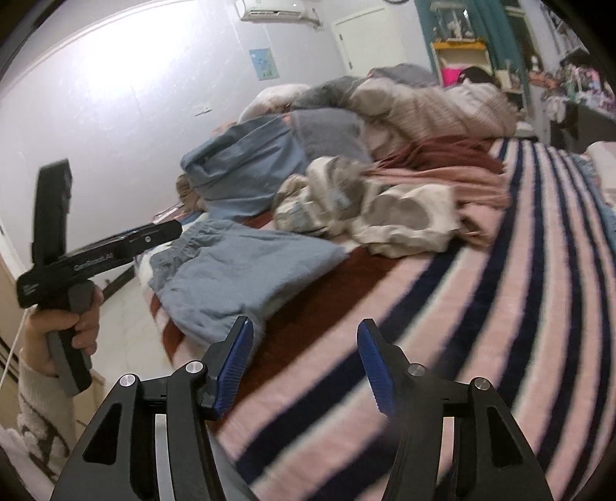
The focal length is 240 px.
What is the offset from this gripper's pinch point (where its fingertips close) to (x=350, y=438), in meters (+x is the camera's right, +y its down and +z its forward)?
(0.036, 0.104, 0.018)

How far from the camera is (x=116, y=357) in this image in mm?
1034

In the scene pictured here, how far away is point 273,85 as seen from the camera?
81.16 inches

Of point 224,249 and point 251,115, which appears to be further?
point 251,115

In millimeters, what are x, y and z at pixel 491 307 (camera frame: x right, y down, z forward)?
(206, 51, 196)

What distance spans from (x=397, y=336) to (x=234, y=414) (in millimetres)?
178

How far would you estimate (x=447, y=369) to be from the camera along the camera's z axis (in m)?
0.169

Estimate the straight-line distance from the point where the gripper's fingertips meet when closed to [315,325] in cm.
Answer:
13.0

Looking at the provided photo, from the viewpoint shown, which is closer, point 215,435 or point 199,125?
point 215,435

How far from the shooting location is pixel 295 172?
1.694ft

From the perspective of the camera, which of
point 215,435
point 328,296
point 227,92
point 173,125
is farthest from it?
point 227,92

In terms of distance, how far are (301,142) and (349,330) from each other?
1.583 feet

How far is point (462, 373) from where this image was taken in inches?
6.26

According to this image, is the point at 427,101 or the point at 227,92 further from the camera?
the point at 227,92

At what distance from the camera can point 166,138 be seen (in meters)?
1.608

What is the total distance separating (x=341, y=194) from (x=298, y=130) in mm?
318

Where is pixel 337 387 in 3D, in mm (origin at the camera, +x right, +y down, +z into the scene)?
(30, 112, 190)

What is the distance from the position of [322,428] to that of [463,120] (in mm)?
949

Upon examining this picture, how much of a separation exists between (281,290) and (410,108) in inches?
25.29

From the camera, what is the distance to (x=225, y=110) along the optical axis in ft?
6.100

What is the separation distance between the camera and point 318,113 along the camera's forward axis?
550 millimetres

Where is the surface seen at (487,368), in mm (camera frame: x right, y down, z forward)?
(168, 97, 151)

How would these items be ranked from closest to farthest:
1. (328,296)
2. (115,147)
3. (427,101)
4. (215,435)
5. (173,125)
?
1. (215,435)
2. (328,296)
3. (427,101)
4. (115,147)
5. (173,125)

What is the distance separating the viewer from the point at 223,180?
514 mm

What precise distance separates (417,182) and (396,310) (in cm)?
21.1

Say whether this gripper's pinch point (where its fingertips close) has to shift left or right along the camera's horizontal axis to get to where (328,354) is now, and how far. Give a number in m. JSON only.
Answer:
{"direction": "right", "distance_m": 0.023}

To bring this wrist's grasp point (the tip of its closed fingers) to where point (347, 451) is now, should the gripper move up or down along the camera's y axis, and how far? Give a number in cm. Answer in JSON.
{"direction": "down", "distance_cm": 11.1}
